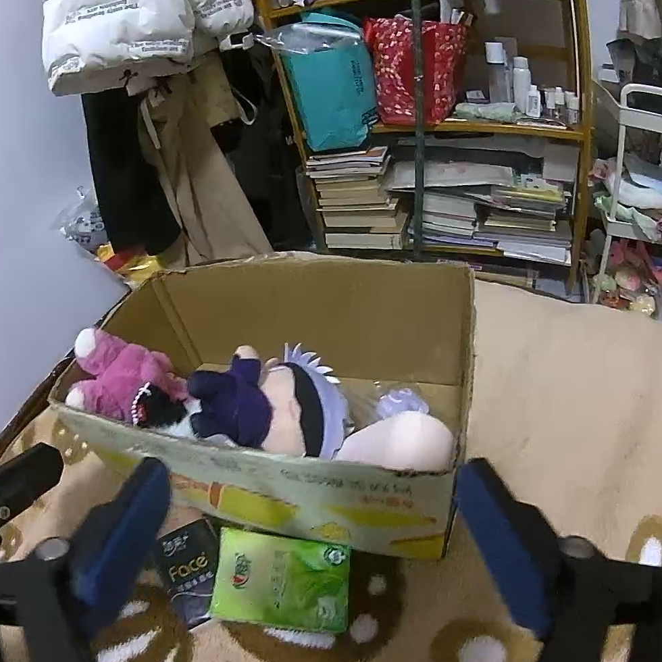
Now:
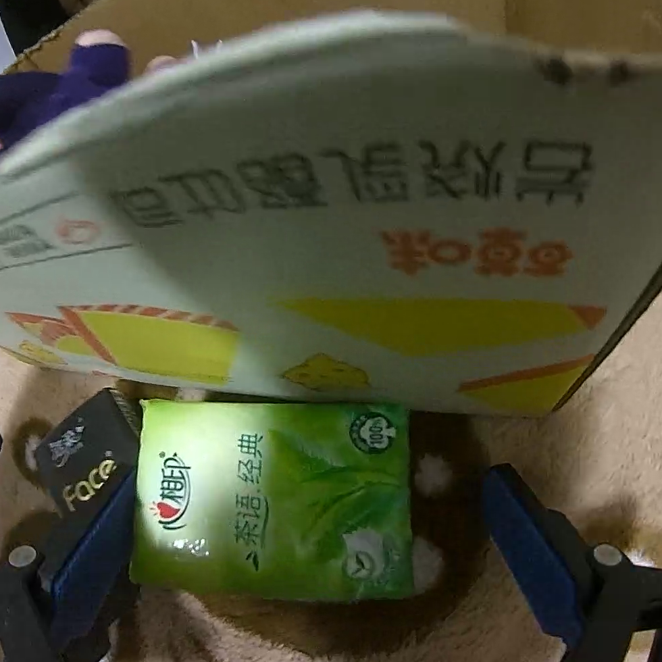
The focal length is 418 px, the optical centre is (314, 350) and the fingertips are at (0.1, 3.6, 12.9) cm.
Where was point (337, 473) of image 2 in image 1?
[317, 571]
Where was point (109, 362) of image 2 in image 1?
[213, 507]
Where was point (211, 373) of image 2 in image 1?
[269, 522]
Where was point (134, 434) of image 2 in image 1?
[217, 544]
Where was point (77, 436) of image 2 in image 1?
[183, 541]
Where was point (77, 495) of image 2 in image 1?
[178, 572]
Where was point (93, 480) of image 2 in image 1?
[191, 566]
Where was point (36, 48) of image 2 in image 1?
[165, 271]
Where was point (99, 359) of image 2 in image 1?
[209, 505]
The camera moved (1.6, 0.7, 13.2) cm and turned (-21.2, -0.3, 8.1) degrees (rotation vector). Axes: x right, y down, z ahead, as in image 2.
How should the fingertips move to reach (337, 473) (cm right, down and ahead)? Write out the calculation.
Same point in image 1: (317, 571)
Lens distortion: too large to triangulate
Depth by eye ≈ 10.1 cm
Right of the camera = (x - centre x) * depth / focal length = (337 - 314) * 10.1 / 418 = 0.6 cm
Down from the camera = (y - centre y) * depth / focal length = (473 - 350) * 10.1 / 418 = 3.0 cm
Offset = (right, down, depth) - fingertips = (0.6, 3.0, 10.1) - (0.1, 3.6, 12.9) = (0.5, -0.6, -2.8) cm
If I closed now, would that point be between the fingertips? maybe
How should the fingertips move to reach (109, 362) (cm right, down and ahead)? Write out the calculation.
Same point in image 1: (213, 507)
Lens distortion: too large to triangulate
Depth by eye ≈ 13.1 cm
Right of the camera ≈ -7.1 cm
Down from the camera ≈ 0.4 cm
Offset = (right, down, depth) - fingertips = (-7.1, 0.4, 13.1) - (0.1, 3.6, 12.9) = (-7.2, -3.2, 0.2) cm
If I closed now, would that point be between the fingertips? no
